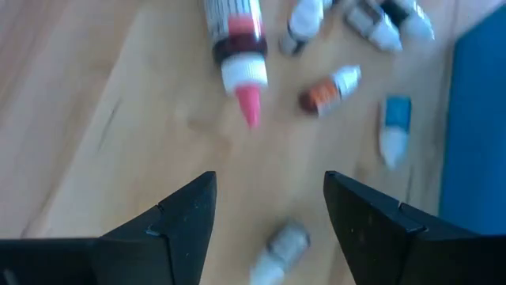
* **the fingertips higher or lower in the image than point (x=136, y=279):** higher
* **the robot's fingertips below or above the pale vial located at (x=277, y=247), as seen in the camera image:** above
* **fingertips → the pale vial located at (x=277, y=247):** 0.065 m
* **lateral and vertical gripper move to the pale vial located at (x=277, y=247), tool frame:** right 0.005 m; down 0.058 m
